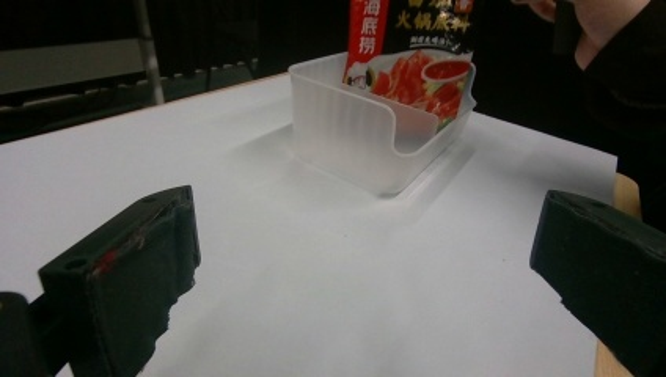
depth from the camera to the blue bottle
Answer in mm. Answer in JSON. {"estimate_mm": null}
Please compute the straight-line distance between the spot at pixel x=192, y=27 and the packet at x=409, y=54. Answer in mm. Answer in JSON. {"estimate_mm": 2372}
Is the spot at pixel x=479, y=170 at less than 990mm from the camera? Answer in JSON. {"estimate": true}
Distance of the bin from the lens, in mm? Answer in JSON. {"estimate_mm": 307}
